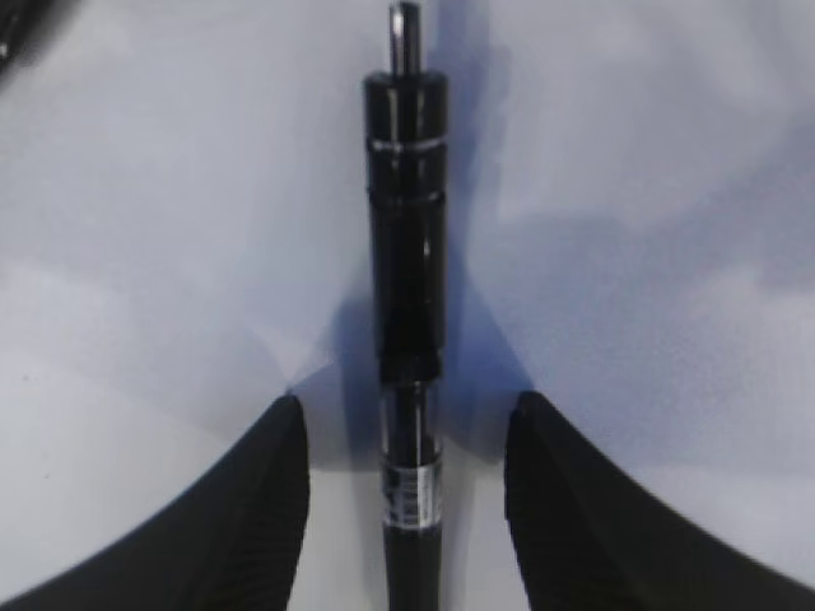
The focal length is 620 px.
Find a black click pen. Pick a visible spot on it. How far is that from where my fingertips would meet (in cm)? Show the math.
Where the fingertips would meet: pixel (404, 412), depth ≈ 12.1 cm
Black click pen: pixel (405, 98), depth ≈ 8.2 cm
Forward = object depth - fingertip depth = 8.2 - 12.1 = -3.9 cm
Right of the fingertips ≈ 0.1 cm
Down from the fingertips ≈ -4.9 cm
Total distance = √(forward² + right² + down²) = √((-3.9)² + 0.1² + (-4.9)²) = 6.3 cm
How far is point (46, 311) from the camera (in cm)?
11.2
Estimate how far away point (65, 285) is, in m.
0.109
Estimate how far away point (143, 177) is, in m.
0.100
